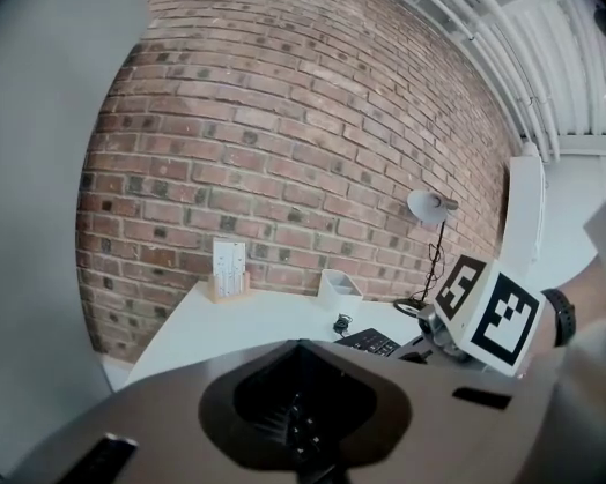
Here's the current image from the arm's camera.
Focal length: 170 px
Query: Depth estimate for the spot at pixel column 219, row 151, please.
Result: 39.7 cm
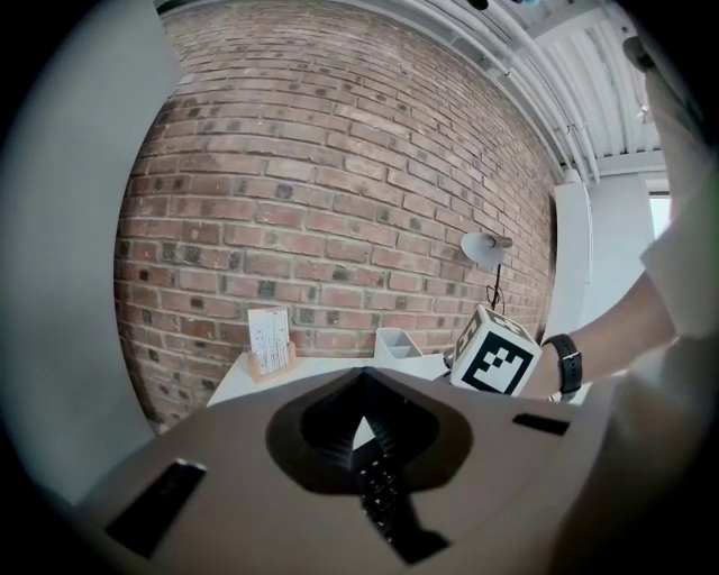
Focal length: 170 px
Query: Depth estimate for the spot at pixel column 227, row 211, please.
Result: 31.4 cm
